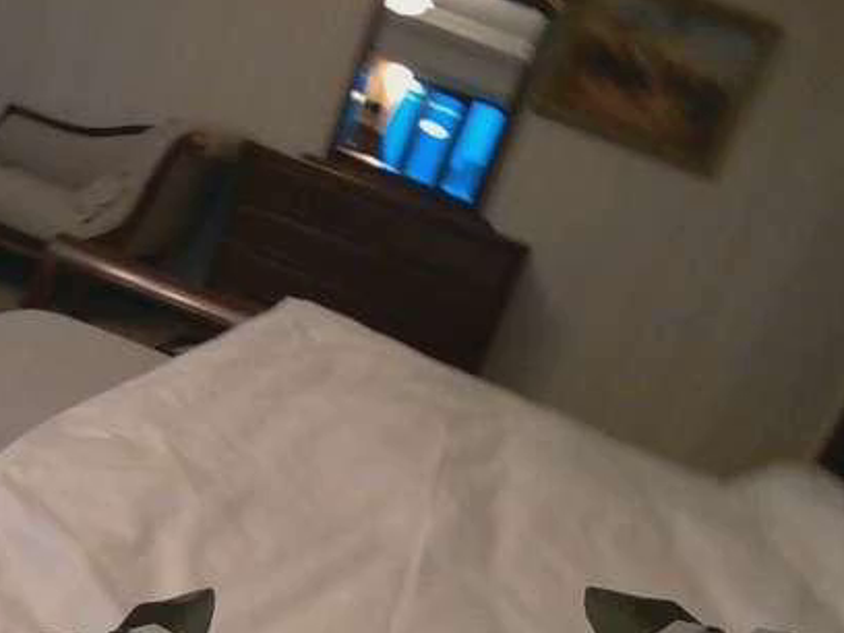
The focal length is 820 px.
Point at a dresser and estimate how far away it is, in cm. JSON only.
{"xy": [392, 257], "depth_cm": 307.7}
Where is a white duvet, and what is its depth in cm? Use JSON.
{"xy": [383, 516], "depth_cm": 85.7}
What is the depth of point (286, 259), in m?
3.13
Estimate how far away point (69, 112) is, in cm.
356.0
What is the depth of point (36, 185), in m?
3.27
